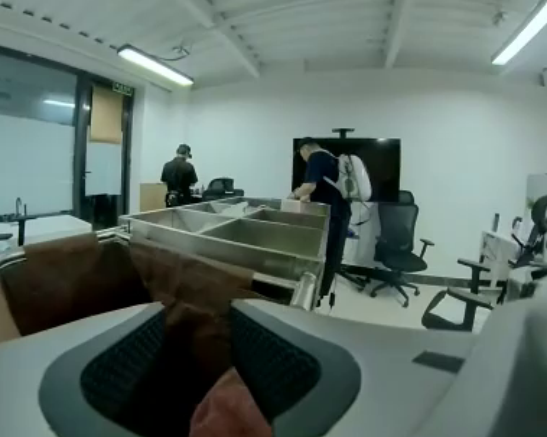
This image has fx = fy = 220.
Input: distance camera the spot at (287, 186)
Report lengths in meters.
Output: 3.418 m
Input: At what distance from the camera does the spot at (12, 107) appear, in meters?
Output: 1.134 m
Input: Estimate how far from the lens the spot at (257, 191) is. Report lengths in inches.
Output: 138.7 in
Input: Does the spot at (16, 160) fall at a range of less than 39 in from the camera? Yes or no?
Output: no
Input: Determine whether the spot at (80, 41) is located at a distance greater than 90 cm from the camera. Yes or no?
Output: yes
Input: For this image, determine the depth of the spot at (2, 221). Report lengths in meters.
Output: 1.259 m
